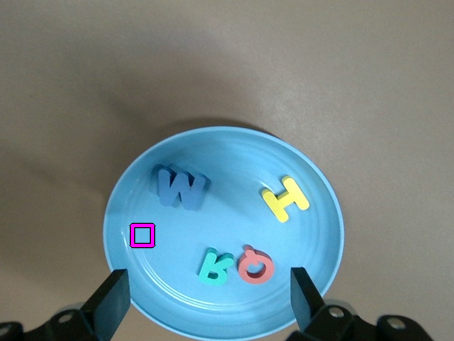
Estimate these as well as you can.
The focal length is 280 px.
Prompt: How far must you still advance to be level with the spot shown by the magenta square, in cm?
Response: 7.7 cm

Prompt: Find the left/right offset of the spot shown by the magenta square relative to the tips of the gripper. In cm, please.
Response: left 6.4 cm

